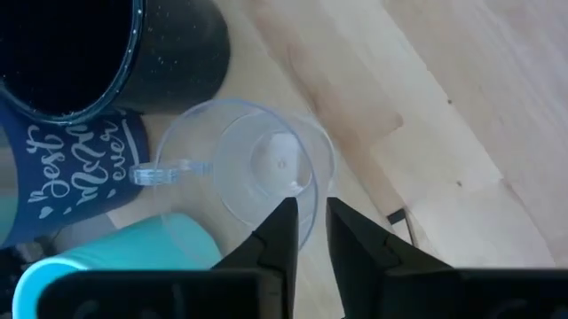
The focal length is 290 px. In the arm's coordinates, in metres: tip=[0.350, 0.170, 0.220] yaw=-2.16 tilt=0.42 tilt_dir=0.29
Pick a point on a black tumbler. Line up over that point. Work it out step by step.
Black tumbler: at (133, 54)
Going straight down, the gripper lands at: (361, 162)
Offset right in the image ≈ -0.071 m
Offset up in the image ≈ 0.062 m
Image right, in the arm's axes = (cos(yaw), sin(yaw)) = (cos(-2.16), sin(-2.16)) = (-0.556, -0.831)
Image up, in the arm's axes = (-sin(yaw), cos(yaw)) = (0.831, -0.556)
Move = offset right × image right + offset up × image up = -0.071 × (-0.556, -0.831) + 0.062 × (0.831, -0.556) = (0.091, 0.025) m
Target = tip + move = (0.350, 0.170) + (0.091, 0.025) = (0.441, 0.195) m
Length of the move = √(0.091² + 0.025²) = 0.094 m
Lined up before the move (within 0.02 m)? 0.094 ≥ 0.02, so no
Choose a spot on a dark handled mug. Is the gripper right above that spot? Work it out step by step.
Dark handled mug: at (66, 164)
Going straight down, the gripper lands at: (361, 162)
Offset right in the image ≈ -0.145 m
Offset up in the image ≈ 0.014 m
Image right, in the arm's axes = (cos(yaw), sin(yaw)) = (cos(-2.16), sin(-2.16)) = (-0.556, -0.831)
Image up, in the arm's axes = (-sin(yaw), cos(yaw)) = (0.831, -0.556)
Move = offset right × image right + offset up × image up = -0.145 × (-0.556, -0.831) + 0.014 × (0.831, -0.556) = (0.092, 0.113) m
Target = tip + move = (0.350, 0.170) + (0.092, 0.113) = (0.442, 0.283) m
Length of the move = √(0.092² + 0.113²) = 0.146 m
Lined up (within 0.02 m)? 0.146 ≥ 0.02, so no
